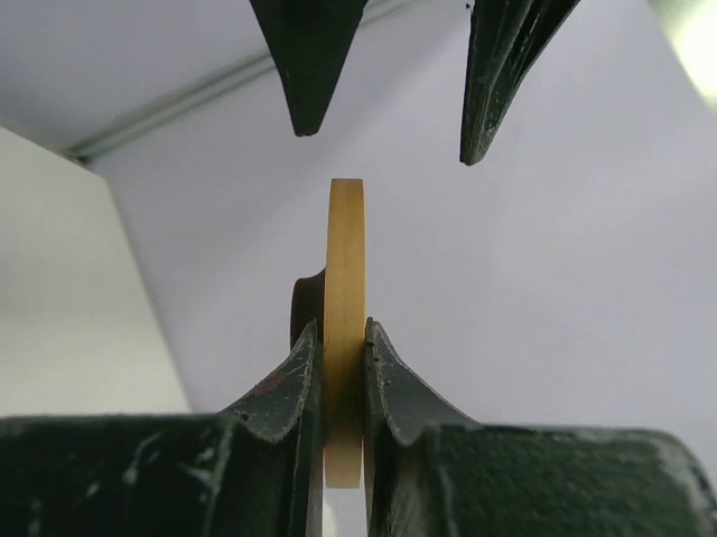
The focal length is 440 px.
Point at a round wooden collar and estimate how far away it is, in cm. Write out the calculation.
Position in the image: (344, 288)
Edge pixels: (342, 487), (347, 179)
Apparent span = sqrt((347 - 342)**2 + (487 - 179)**2) = 308 px
Real span ~ 9.6 cm
Depth = focal length * real span / apparent span = 440 * 9.6 / 308 = 13.7 cm
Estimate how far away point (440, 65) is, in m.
0.687
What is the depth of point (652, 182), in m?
0.583
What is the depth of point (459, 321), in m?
0.636
